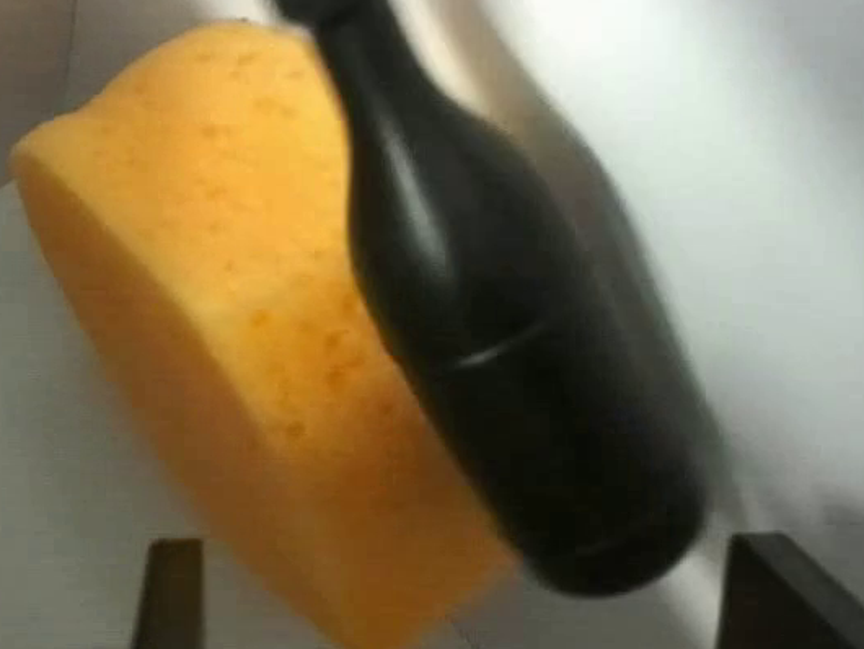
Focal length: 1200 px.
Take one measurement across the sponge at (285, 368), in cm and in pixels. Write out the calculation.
Physical span ≈ 12.0 cm
Opposite edges: (134, 65), (419, 635)
Span in the image = sqrt((419 - 134)^2 + (635 - 65)^2) = 637 px
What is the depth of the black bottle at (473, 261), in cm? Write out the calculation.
Physical span ≈ 3.0 cm
Opposite edges: (372, 315), (562, 214)
Span in the image = sqrt((562 - 372)^2 + (315 - 214)^2) = 215 px
Depth = focal length * physical span / span in the image = 1200 * 3.0 / 215 = 16.7 cm
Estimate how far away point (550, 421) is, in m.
0.18
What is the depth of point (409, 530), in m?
0.21
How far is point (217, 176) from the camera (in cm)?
19.7
